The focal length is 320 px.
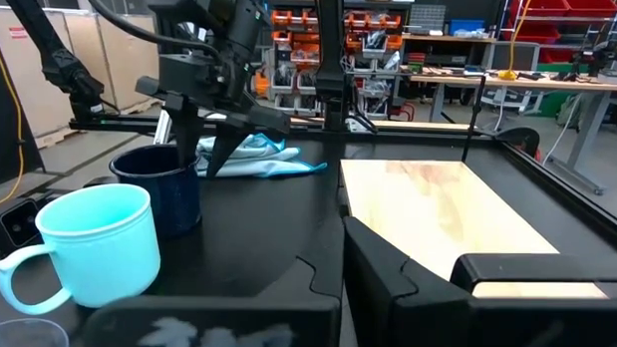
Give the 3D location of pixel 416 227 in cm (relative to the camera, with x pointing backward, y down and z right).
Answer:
(-34.7, 5.8, 11.6)

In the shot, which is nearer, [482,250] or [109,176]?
[482,250]

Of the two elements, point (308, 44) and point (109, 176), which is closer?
point (109, 176)

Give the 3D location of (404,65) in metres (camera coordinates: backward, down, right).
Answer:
(-2.729, -0.912, 0.807)

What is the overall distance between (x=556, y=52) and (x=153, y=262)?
4.273 meters

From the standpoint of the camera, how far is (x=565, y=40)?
3.394 m

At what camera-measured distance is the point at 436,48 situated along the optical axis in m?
3.503

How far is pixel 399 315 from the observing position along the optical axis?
0.056 m

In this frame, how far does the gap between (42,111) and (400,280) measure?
3475 millimetres

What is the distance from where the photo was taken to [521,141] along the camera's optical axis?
728 millimetres

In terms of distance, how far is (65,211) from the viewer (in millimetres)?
287

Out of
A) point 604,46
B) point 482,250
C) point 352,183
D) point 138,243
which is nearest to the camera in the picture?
point 138,243

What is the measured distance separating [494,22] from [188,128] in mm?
4139

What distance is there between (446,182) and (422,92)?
3.336 m

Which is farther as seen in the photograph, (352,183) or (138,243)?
(352,183)

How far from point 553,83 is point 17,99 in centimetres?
379.3

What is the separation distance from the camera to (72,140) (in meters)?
3.201

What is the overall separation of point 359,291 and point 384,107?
274.6cm

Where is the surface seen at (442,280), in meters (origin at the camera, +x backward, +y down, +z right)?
(-0.064, 0.021, 0.026)

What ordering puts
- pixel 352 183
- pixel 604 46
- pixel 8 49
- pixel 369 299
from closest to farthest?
pixel 369 299 → pixel 352 183 → pixel 8 49 → pixel 604 46

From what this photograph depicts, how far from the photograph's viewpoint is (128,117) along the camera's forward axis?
2.651 ft

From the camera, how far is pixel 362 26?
2343 mm

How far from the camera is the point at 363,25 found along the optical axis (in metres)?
2.336
